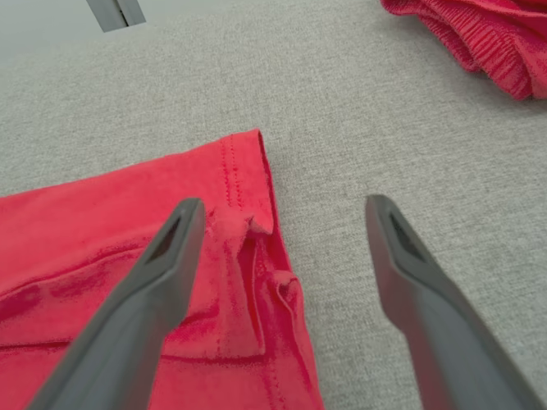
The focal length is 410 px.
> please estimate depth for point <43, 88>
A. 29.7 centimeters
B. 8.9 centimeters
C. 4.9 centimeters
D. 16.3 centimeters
A
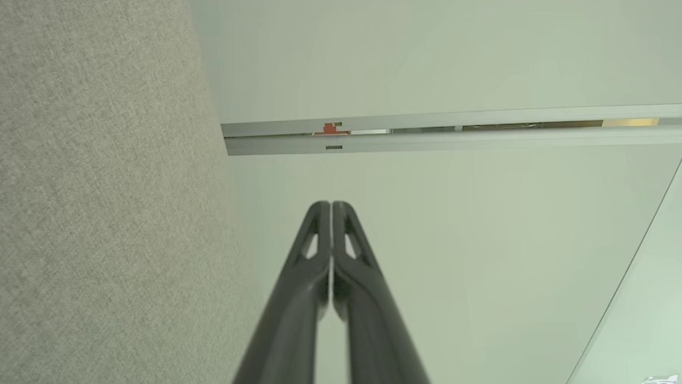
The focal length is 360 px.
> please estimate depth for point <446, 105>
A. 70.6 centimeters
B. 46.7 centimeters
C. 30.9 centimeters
A
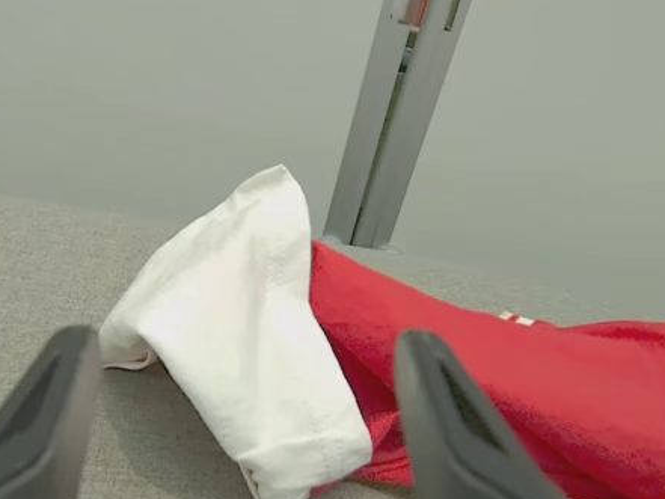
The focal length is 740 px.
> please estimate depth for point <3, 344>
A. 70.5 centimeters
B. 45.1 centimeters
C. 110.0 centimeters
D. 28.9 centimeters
D
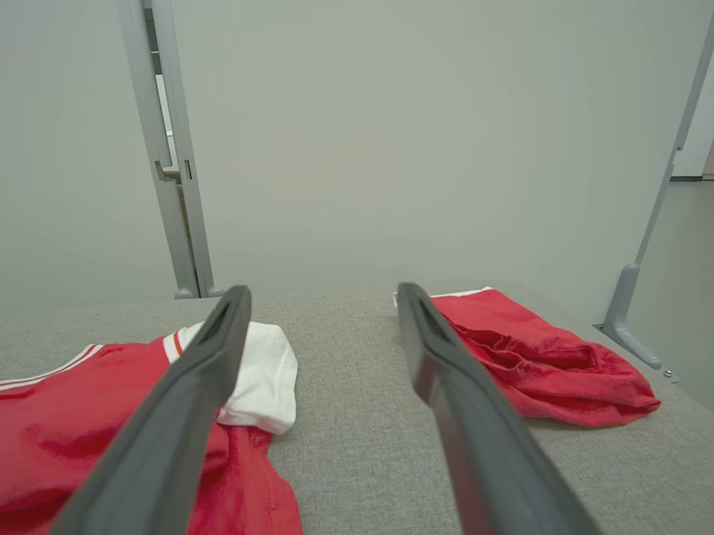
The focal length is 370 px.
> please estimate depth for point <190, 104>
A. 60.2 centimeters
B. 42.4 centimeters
A
